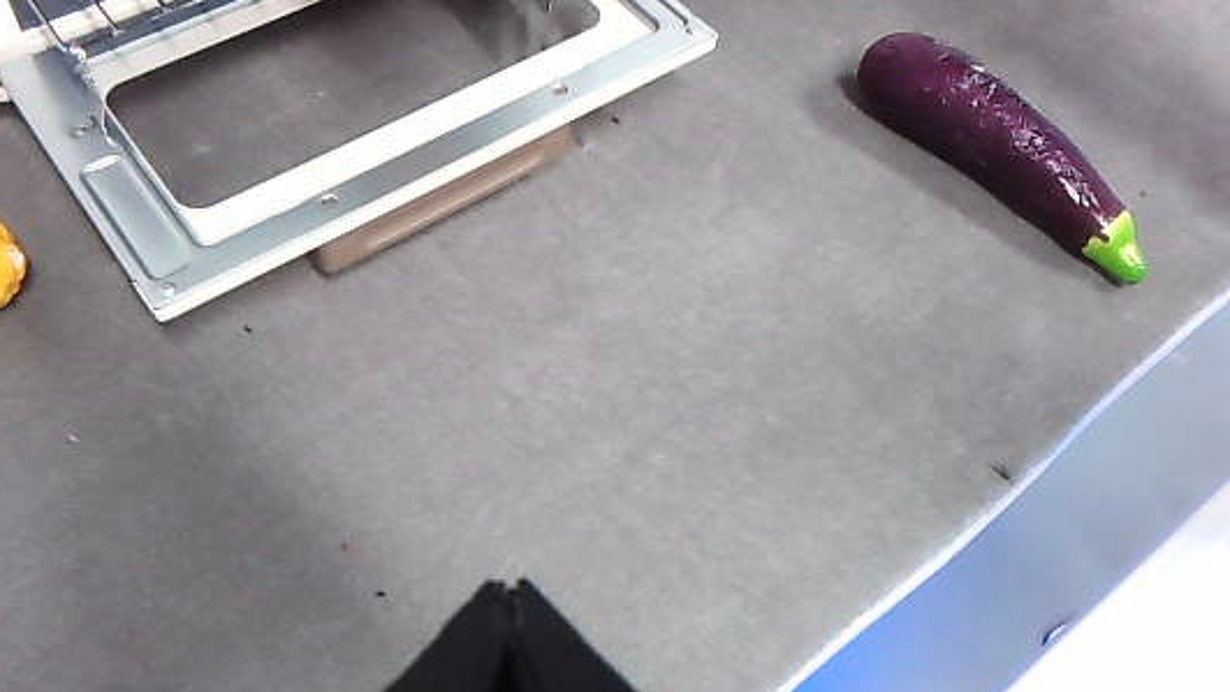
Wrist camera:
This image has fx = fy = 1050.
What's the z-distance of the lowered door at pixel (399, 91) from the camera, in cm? 53.1 cm.
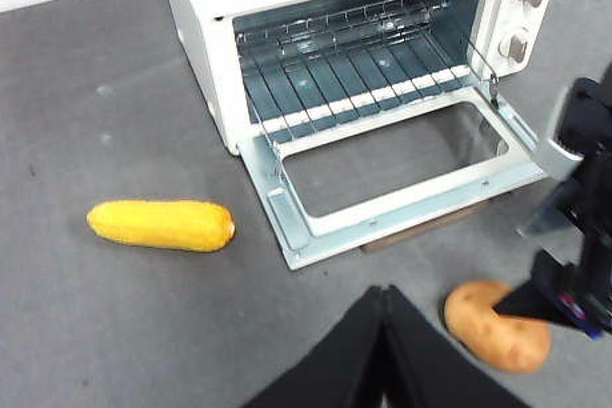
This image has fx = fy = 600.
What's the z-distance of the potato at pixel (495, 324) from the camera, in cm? 51.0 cm.
